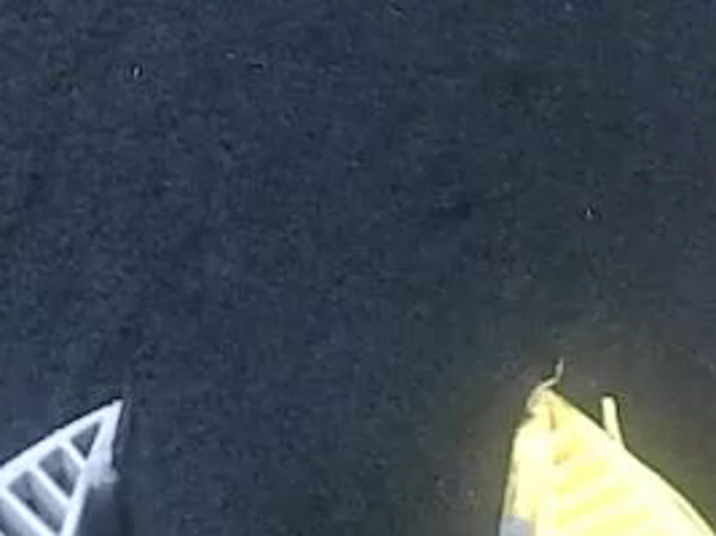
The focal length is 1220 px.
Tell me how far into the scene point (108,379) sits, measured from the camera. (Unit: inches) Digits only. 7.6
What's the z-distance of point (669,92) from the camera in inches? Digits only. 9.6
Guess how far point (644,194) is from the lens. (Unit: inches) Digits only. 9.0
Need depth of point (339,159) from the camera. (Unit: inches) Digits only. 8.7
